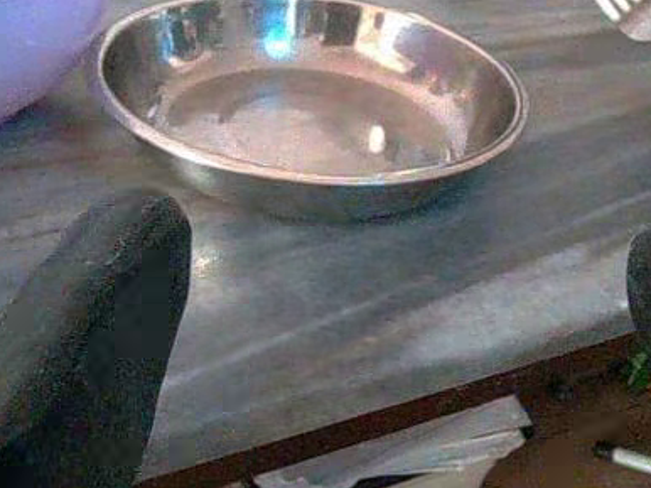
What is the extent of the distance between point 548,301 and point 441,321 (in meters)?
0.038

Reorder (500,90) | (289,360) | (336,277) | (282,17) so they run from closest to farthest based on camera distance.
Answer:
1. (289,360)
2. (336,277)
3. (500,90)
4. (282,17)

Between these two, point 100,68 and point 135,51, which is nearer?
point 100,68

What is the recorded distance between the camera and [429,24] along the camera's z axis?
0.969 feet

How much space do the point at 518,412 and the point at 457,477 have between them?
0.100 metres

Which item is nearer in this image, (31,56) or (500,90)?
(31,56)

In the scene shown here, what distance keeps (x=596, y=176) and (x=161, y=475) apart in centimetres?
19.8

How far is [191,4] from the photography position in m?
0.281

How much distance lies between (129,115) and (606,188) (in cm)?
18.0

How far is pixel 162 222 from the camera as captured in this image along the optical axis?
0.303 feet

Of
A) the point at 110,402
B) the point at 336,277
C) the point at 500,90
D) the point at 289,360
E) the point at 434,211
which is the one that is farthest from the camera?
the point at 500,90

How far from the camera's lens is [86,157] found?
0.239 metres

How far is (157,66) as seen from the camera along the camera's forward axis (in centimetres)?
26.2

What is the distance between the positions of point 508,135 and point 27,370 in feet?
0.626

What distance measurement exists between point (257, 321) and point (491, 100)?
0.454 ft

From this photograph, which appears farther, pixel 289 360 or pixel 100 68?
pixel 100 68

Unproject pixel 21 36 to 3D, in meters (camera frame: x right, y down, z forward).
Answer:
(-0.091, -0.062, 0.203)

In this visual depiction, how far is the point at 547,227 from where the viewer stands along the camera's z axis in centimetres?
23.9

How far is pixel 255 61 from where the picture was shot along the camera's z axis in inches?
11.51

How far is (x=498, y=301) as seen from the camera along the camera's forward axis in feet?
0.681

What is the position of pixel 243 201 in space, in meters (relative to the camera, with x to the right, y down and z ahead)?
(-0.026, -0.014, 0.216)

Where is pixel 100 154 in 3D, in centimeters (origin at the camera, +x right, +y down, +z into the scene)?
(-7.8, -3.2, 24.0)

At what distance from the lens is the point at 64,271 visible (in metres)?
0.077
